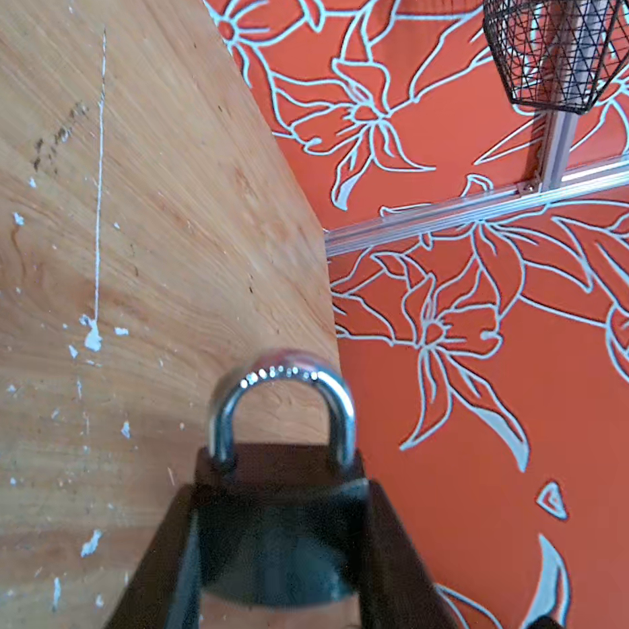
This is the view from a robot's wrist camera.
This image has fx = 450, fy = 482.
- Would the dark padlock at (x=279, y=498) be narrow enough to fit between fingers spread 1.6 centimeters apart?
A. Yes
B. No
- B.
- Considering only the image's vertical axis, to reach the silver shackle, which way does the dark padlock need to move?
A. up
B. down
- A.
